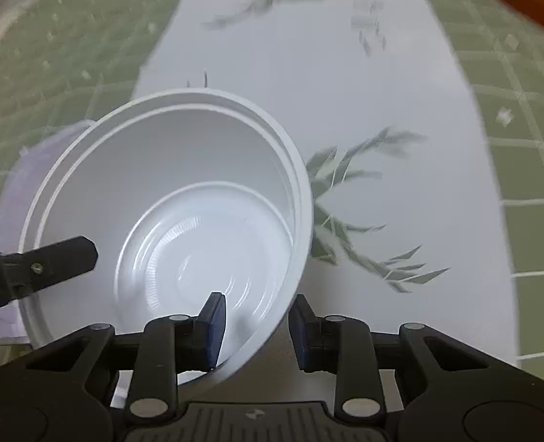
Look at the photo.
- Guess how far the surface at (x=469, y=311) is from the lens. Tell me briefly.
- The range from the camera to the surface at (x=469, y=311) is 17.2 centimeters.
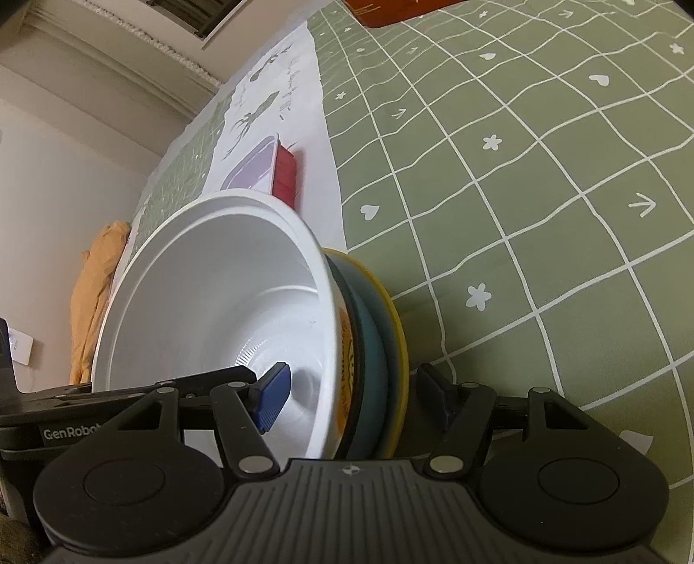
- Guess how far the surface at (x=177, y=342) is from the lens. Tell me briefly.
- The range from the camera to the surface at (x=177, y=342) is 14.6 centimeters.
